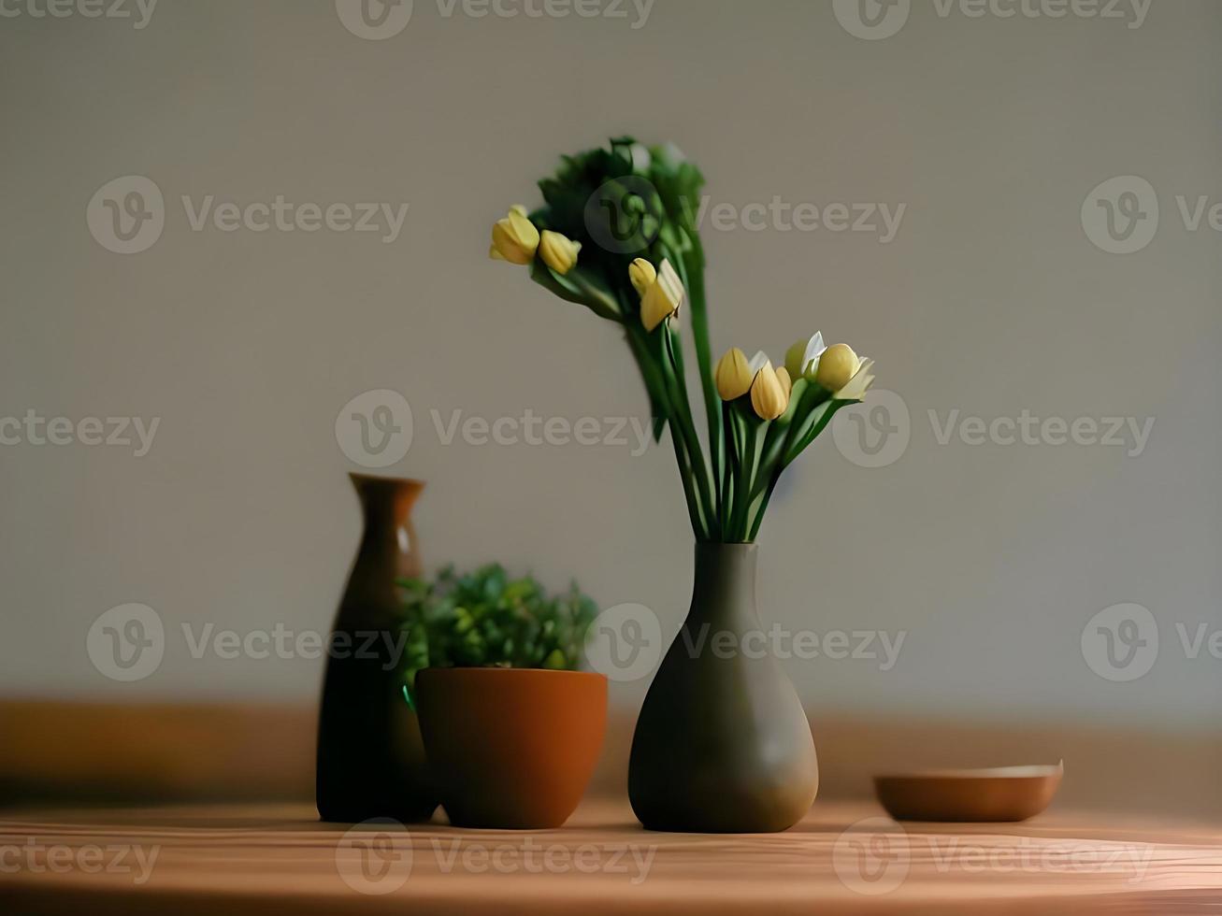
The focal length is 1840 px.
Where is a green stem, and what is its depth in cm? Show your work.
Position in the image: (704, 359)
Opposite edges: (695, 235), (721, 513)
Span in pixels = sqrt((721 - 695)^2 + (513 - 235)^2) = 279 px
Real span ≈ 18.6 cm
Distance = focal length * real span / span in pixels = 1840 * 18.6 / 279 = 122.7 cm
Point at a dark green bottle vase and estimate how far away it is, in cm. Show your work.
Position in the image: (373, 677)
Opposite edges: (366, 819), (382, 479)
Span in pixels = sqrt((382 - 366)^2 + (819 - 479)^2) = 340 px
Real span ≈ 22.1 cm
Distance = focal length * real span / span in pixels = 1840 * 22.1 / 340 = 119.6 cm
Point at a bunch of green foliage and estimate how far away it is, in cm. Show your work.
Position in the image: (490, 622)
Opposite edges: (402, 622), (590, 622)
Span in pixels = 590 - 402 = 188 px
Real span ≈ 12.1 cm
Distance = focal length * real span / span in pixels = 1840 * 12.1 / 188 = 118.4 cm
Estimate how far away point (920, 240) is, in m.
1.521
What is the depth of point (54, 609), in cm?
144.2
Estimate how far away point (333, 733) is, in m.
1.199
